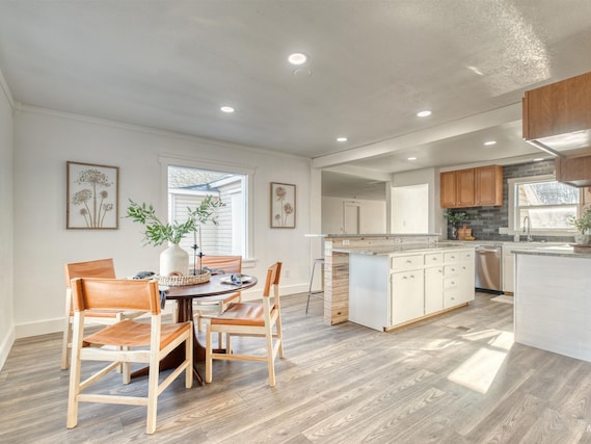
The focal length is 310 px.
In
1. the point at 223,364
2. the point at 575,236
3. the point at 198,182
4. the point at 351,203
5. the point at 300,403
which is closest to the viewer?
the point at 300,403

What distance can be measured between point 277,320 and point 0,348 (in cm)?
222

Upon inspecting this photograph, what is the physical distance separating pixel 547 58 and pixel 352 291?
8.91 ft

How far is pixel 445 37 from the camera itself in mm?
2019

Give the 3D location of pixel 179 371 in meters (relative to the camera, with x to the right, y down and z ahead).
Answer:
(-0.76, 0.98, 2.01)

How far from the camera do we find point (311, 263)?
554 centimetres

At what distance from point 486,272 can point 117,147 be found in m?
5.99

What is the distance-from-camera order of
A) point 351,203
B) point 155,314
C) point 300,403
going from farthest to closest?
point 351,203 > point 300,403 > point 155,314

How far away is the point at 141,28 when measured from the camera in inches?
75.1

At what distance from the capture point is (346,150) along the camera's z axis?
501 cm

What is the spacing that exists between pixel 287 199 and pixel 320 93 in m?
2.51

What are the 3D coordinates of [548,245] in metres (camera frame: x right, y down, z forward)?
(3.77, 0.36, 4.65)

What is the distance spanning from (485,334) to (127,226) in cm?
423

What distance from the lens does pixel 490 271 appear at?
534 centimetres

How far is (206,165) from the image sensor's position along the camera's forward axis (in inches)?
172

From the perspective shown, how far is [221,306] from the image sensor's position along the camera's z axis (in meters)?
2.81

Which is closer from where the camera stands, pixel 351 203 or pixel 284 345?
pixel 284 345

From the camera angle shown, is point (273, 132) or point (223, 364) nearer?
point (223, 364)

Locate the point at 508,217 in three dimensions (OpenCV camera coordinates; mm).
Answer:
(3838, -76, 5620)

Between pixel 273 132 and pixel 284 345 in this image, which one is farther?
pixel 273 132

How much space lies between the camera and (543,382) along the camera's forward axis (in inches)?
89.4

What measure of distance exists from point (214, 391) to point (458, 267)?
11.6ft

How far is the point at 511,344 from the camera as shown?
299 cm
